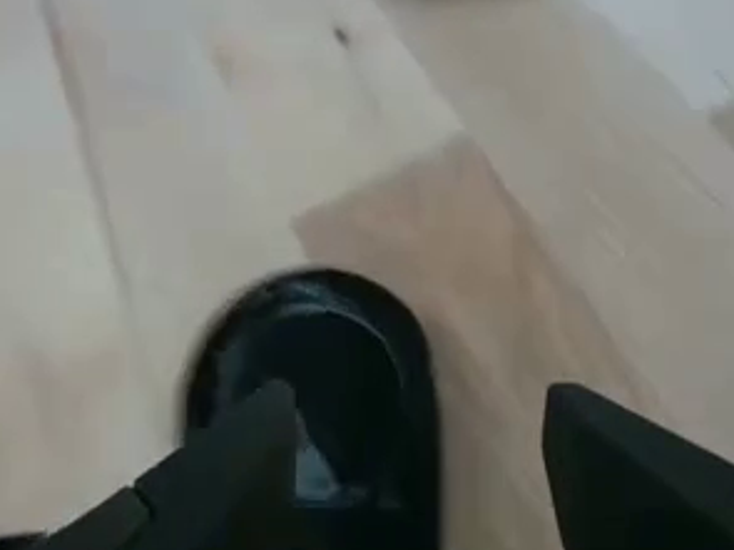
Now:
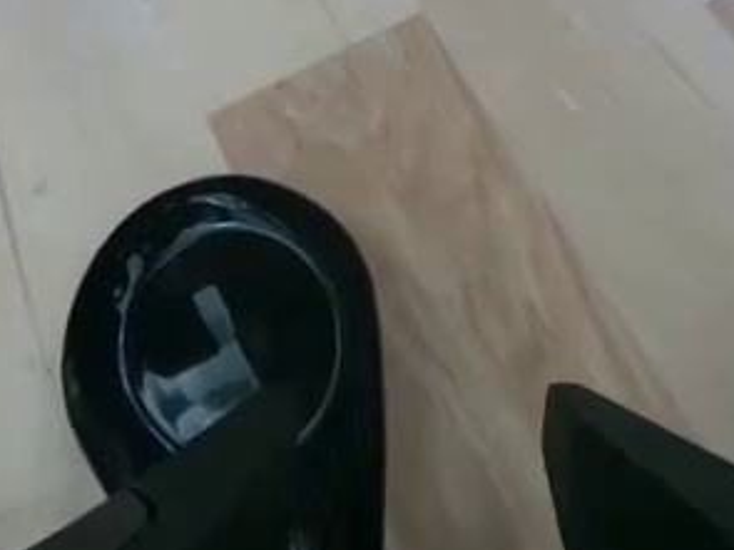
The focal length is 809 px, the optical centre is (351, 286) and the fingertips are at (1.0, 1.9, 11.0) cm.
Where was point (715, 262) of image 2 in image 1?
[722, 329]
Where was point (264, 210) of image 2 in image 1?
[341, 294]
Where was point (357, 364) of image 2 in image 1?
[419, 417]
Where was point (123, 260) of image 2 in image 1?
[222, 336]
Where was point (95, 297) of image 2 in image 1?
[203, 365]
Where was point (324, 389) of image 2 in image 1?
[392, 437]
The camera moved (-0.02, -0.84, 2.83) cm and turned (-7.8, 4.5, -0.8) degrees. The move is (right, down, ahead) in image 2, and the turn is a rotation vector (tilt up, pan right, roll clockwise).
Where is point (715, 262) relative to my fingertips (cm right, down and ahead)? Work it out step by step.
Same point in image 1: (722, 329)
Lens distortion: small
With the camera's turn undone = (722, 329) rotated by (7.8, -4.5, 0.8) degrees = (648, 224)
Shift in x = 648 - 715 = -67 px
Pixels from centre = 648 - 351 = 297 px
Depth = (focal length * move right - pixels from centre * move ahead) / shift = (809 * (-0.02) - 297 * 2.83) / (-67) = (-16.18 - 840.51) / (-67) = -856.69 / (-67) = 12.8 cm
Right of the camera = (x - centre x) * depth / focal length = (715 - 351) * 12.8 / 809 = 5.8 cm
Down from the camera = (y - centre y) * depth / focal length = (262 - 286) * 12.8 / 809 = -0.4 cm
Offset = (right, down, depth) - fingertips = (5.8, -0.4, 12.8) - (1.0, 1.9, 11.0) = (4.8, -2.3, 1.8) cm
If I closed now, would that point be between the fingertips? no
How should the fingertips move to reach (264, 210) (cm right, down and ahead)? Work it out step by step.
Same point in image 1: (341, 294)
Lens distortion: small
With the camera's turn undone = (341, 294) rotated by (7.8, -4.5, 0.8) degrees = (277, 182)
Shift in y = 182 - 210 = -28 px
Pixels from centre = 182 - 286 = -104 px
Depth = (focal length * move down - pixels from centre * move ahead) / shift = (809 * (-0.84) - (-104) * 2.83) / (-28) = (-679.56 - (-294.32)) / (-28) = -385.24 / (-28) = 13.8 cm
Right of the camera = (x - centre x) * depth / focal length = (264 - 351) * 13.8 / 809 = -1.5 cm
Down from the camera = (y - centre y) * depth / focal length = (210 - 286) * 13.8 / 809 = -1.3 cm
Offset = (right, down, depth) - fingertips = (-1.5, -1.3, 13.8) - (1.0, 1.9, 11.0) = (-2.5, -3.2, 2.8) cm
If I closed now, would that point be between the fingertips? no
